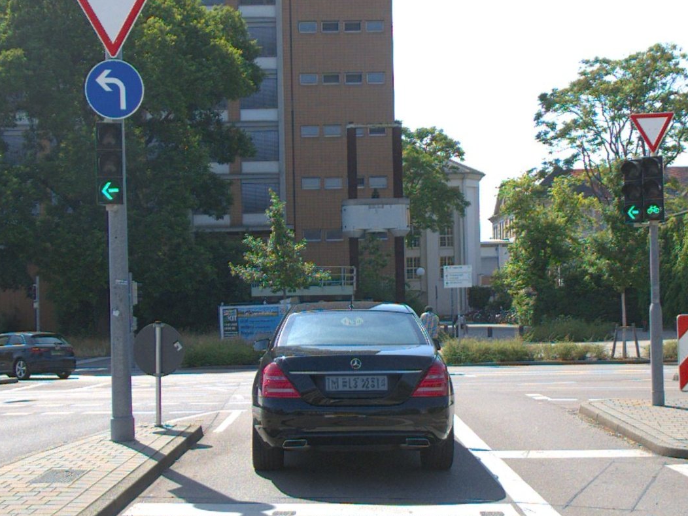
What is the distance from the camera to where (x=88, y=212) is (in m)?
50.1

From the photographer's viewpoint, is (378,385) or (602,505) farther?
(378,385)

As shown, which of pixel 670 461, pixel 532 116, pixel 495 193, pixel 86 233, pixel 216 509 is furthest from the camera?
pixel 495 193

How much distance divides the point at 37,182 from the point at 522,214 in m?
35.6

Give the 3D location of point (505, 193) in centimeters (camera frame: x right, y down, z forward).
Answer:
(1179, -446, 7678)

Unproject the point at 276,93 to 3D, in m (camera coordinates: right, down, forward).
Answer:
(-4.90, -11.45, 77.52)

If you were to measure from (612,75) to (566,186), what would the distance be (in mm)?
11705

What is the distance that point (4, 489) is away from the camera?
8.00 m

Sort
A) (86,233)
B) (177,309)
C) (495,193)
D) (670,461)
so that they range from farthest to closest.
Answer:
(495,193) → (177,309) → (86,233) → (670,461)

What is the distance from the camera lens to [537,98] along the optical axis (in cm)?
6588

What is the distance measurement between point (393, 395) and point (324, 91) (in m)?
69.9

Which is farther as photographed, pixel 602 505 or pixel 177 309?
pixel 177 309

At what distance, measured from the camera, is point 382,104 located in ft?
254

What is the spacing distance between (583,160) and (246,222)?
2438cm

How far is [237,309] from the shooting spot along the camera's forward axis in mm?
48637

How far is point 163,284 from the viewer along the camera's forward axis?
5021 centimetres

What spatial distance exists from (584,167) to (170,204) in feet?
99.5

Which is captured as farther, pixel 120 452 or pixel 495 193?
pixel 495 193

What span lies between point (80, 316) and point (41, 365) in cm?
2948

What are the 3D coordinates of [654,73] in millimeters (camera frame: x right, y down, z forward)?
(18957, -10713, 64474)

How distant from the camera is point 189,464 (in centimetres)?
1006

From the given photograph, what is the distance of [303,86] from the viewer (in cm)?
7735

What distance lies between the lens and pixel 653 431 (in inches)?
438
